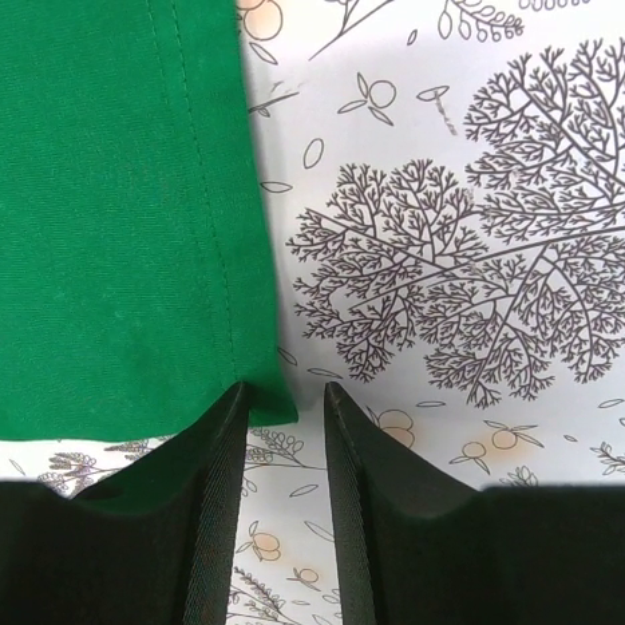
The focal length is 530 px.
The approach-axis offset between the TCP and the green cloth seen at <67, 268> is 0.027 m.
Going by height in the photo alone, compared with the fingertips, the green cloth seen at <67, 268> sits higher.
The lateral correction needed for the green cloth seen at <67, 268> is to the left.
